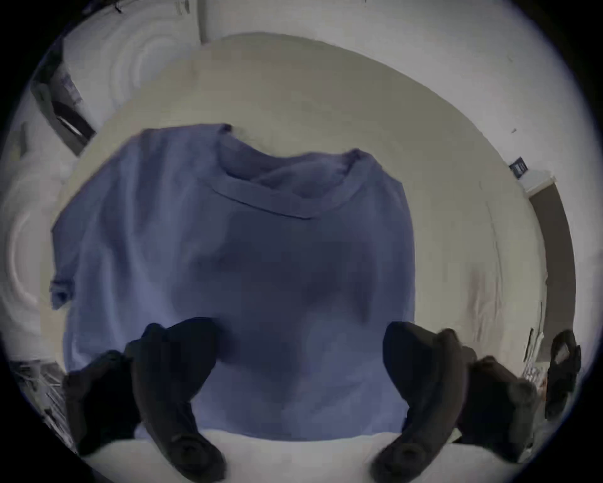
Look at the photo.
Please tell me the depth of point x=284, y=100 as seen from the camera.
A: 355 millimetres
B: 91 millimetres
C: 180 millimetres
D: 46 millimetres
=> C: 180 millimetres
Please tell me the depth of point x=269, y=161 as seen from the camera.
A: 142 millimetres
B: 241 millimetres
=> A: 142 millimetres
how far apart point x=293, y=322 and point x=429, y=250
A: 157 millimetres
B: 87 millimetres
C: 284 millimetres
D: 48 millimetres
=> A: 157 millimetres
Please determine how far apart point x=284, y=100 and point x=381, y=127 are.
A: 95 millimetres
B: 277 millimetres
C: 136 millimetres
D: 194 millimetres
=> C: 136 millimetres
